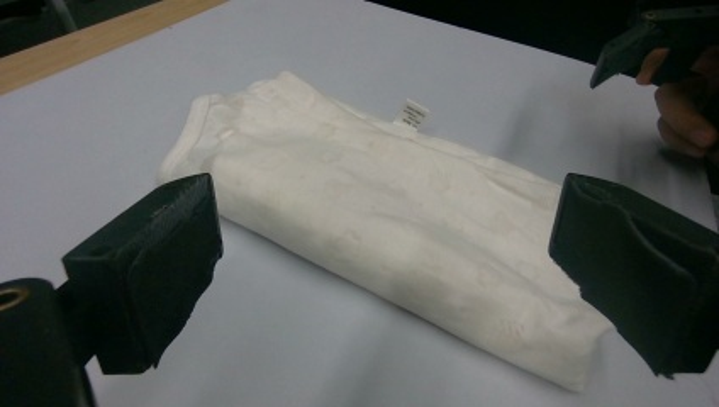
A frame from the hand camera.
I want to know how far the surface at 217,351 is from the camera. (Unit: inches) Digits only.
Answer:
6.6
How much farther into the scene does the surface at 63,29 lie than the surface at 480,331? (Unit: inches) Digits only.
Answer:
50.2
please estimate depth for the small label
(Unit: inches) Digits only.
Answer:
11.1
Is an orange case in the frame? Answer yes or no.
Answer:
No
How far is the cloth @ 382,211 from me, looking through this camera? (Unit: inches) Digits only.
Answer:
7.8
